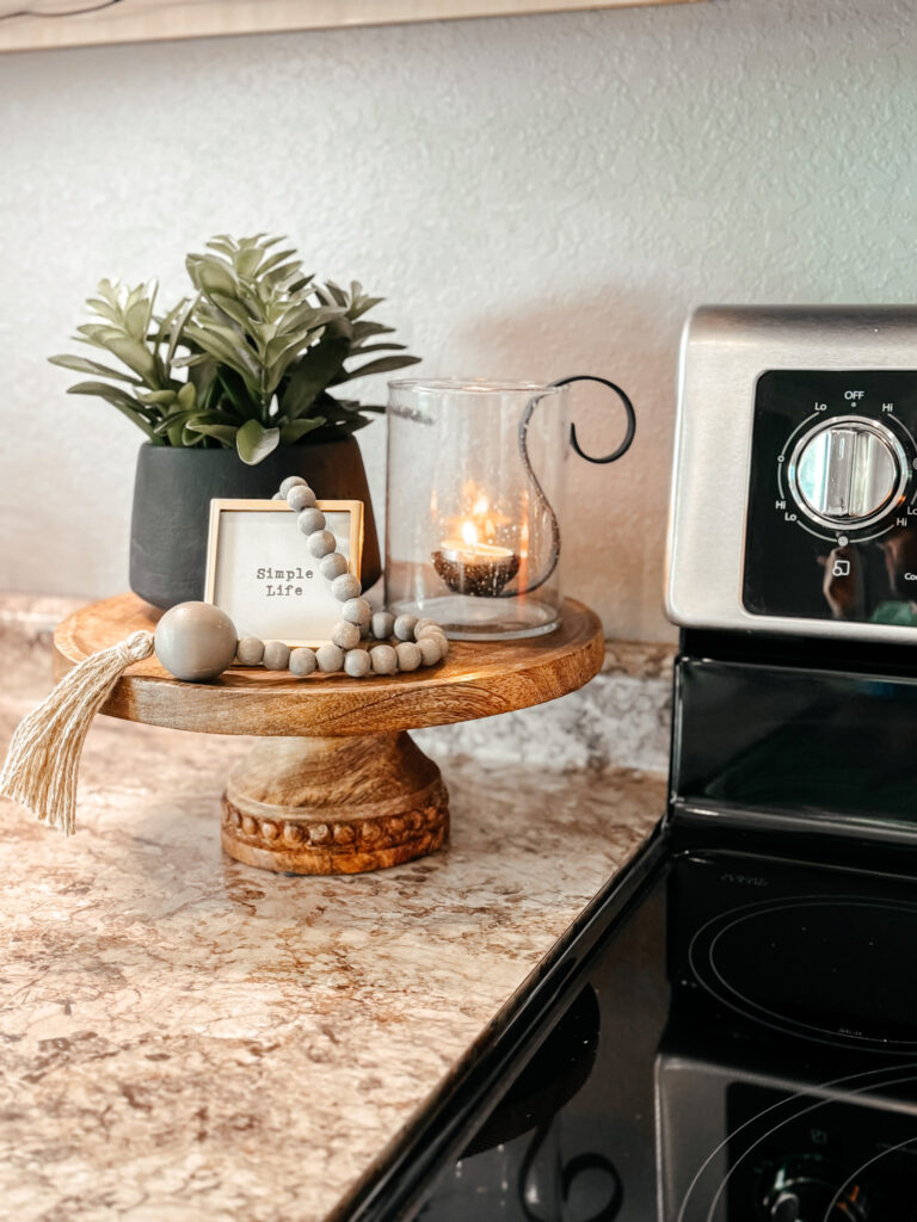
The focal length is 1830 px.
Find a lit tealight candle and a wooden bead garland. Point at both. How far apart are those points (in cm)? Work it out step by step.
Lit tealight candle: at (474, 563), depth ≈ 104.7 cm
Wooden bead garland: at (356, 619), depth ≈ 99.0 cm
Gap across the image ≈ 7.2 cm
Depth gap = 104.7 - 99.0 = 5.7 cm
Straight-line distance = sqrt(gap across the image^2 + depth gap^2) = sqrt(7.2^2 + 5.7^2) = 9.2 cm
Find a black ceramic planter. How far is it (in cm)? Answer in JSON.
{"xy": [223, 476], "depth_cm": 104.1}
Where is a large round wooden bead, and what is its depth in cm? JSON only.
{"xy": [196, 642], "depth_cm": 94.4}
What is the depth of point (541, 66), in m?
1.17
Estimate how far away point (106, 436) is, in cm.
132.0
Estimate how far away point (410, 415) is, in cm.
106.1
